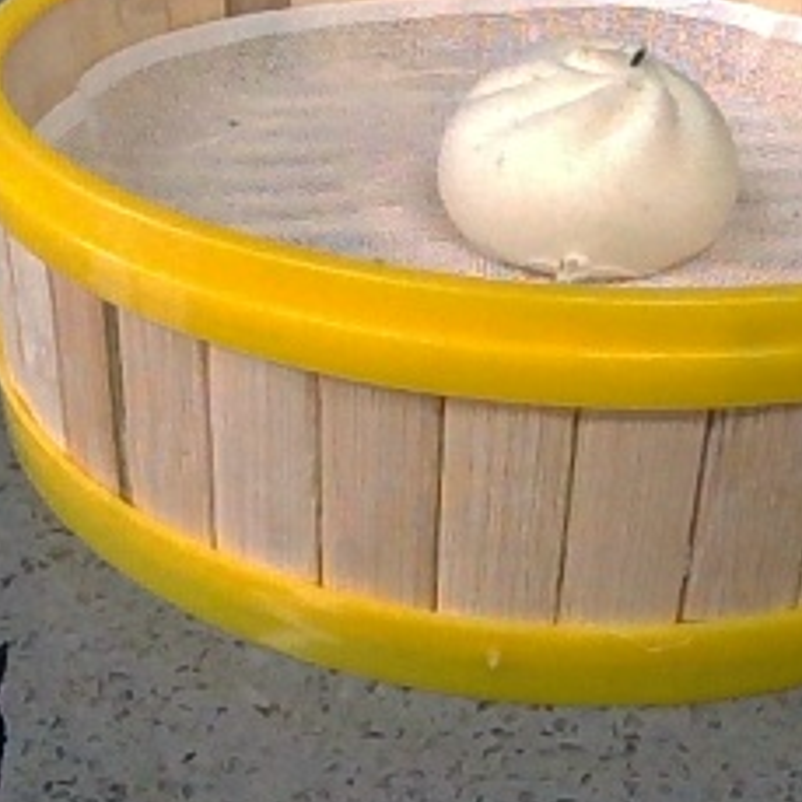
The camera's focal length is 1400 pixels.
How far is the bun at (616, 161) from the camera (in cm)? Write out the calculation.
True span: about 5.8 cm
Endpoints: (439, 161), (737, 161)
Span in the image = 737 - 439 = 298 px
Distance from the camera = focal length * true span / span in the image = 1400 * 5.8 / 298 = 27.2 cm
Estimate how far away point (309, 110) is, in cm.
33.3
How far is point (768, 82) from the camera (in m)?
0.35
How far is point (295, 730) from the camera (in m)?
0.20
